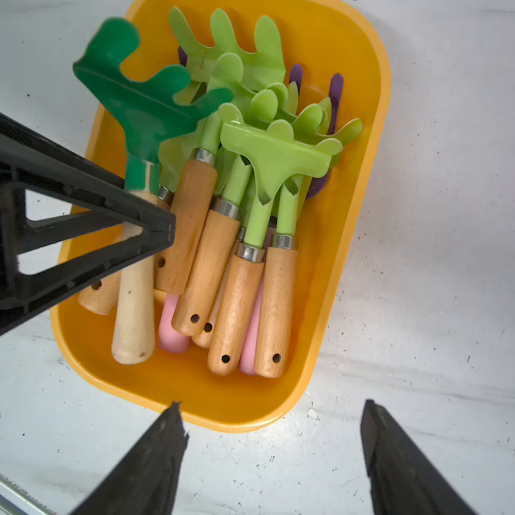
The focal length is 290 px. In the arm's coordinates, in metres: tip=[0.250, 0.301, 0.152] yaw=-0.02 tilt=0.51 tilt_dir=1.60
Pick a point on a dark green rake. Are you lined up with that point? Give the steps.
Dark green rake: pixel (141, 112)
Spot straight below the gripper: (282, 346)
Error right in the image ≈ -0.078 m
Error up in the image ≈ 0.127 m
Image right, in the arm's axes = (cos(yaw), sin(yaw)) = (cos(-0.02), sin(-0.02)) = (1.000, -0.020)
Image up, in the arm's axes = (-sin(yaw), cos(yaw)) = (0.020, 1.000)
Move = error right * image right + error up * image up = -0.078 * (1.000, -0.020) + 0.127 * (0.020, 1.000) = (-0.075, 0.129) m
Goal = tip + move = (0.250, 0.301) + (-0.075, 0.129) = (0.175, 0.430) m
Distance to move = sqrt((-0.075)^2 + 0.129^2) = 0.149 m
Lined up (within 0.02 m)? 0.149 >= 0.02, so no
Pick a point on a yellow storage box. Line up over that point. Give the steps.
Yellow storage box: pixel (366, 133)
Spot straight below the gripper: (282, 346)
Error right in the image ≈ 0.050 m
Error up in the image ≈ 0.122 m
Image right, in the arm's axes = (cos(yaw), sin(yaw)) = (cos(-0.02), sin(-0.02)) = (1.000, -0.020)
Image up, in the arm's axes = (-sin(yaw), cos(yaw)) = (0.020, 1.000)
Move = error right * image right + error up * image up = 0.050 * (1.000, -0.020) + 0.122 * (0.020, 1.000) = (0.052, 0.121) m
Goal = tip + move = (0.250, 0.301) + (0.052, 0.121) = (0.302, 0.422) m
Distance to move = sqrt(0.052^2 + 0.121^2) = 0.132 m
Already lined up (within 0.02 m)? 0.132 >= 0.02, so no
